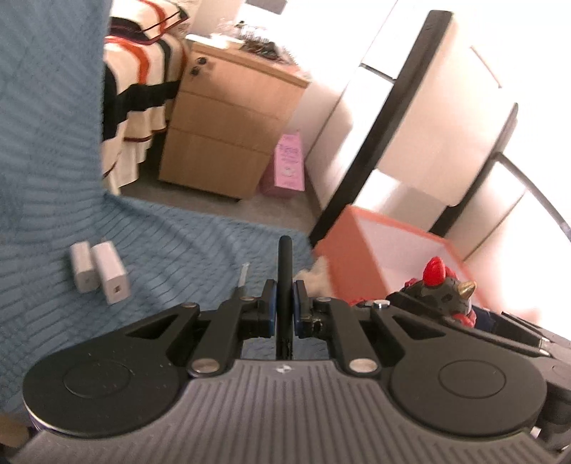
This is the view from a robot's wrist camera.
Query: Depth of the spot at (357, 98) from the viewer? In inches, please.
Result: 45.9
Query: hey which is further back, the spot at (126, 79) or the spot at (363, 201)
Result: spot at (363, 201)
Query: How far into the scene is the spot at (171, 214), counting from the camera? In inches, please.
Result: 15.5
